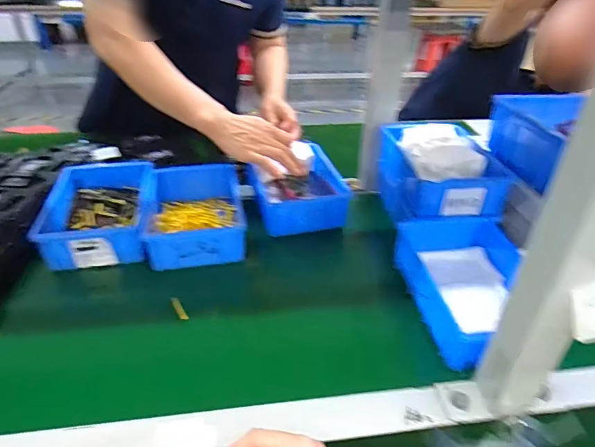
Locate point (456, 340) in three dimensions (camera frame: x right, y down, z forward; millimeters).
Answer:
(164, 120, 439)

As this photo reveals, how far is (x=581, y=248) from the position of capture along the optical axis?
0.30m

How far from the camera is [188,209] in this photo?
0.67 meters

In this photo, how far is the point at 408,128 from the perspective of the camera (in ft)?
2.30

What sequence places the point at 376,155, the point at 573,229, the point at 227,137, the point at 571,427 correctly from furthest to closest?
the point at 376,155 > the point at 227,137 > the point at 571,427 > the point at 573,229

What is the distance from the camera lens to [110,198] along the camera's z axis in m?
0.70

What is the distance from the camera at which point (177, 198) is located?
707 millimetres

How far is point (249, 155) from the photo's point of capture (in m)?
0.67

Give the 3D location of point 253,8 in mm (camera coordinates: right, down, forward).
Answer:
(-90, -439, 870)

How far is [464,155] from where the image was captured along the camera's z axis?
2.060 feet

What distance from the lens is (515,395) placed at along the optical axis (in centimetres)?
39.4

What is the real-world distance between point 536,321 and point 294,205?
38.6 centimetres

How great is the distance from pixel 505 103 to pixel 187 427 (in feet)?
1.96

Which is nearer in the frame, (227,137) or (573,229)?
(573,229)

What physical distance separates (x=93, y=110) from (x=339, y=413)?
85.1 cm

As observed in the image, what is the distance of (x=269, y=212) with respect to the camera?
2.145ft

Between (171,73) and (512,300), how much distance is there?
0.58 metres

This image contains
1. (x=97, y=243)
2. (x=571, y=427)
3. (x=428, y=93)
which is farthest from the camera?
(x=428, y=93)

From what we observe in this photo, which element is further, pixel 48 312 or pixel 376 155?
pixel 376 155

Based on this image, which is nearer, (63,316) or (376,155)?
(63,316)

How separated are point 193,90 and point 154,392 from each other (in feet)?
1.75

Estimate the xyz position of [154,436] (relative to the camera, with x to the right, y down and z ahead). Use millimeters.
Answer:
(-131, 196, 391)

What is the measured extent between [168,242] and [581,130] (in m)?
0.47
